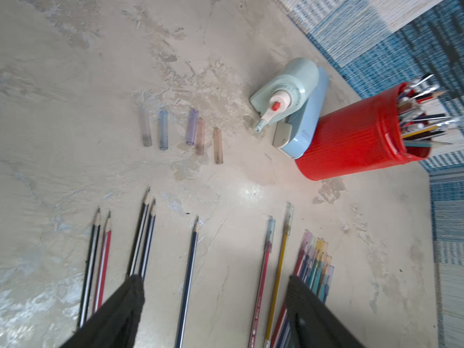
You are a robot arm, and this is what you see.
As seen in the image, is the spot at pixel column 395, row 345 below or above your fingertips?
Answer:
Below.
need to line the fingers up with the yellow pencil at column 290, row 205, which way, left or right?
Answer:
Right.
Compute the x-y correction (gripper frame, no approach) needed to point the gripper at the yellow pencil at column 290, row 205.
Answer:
Right: 4.8 inches and down: 4.1 inches.
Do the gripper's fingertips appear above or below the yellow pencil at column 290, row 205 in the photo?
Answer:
Below.
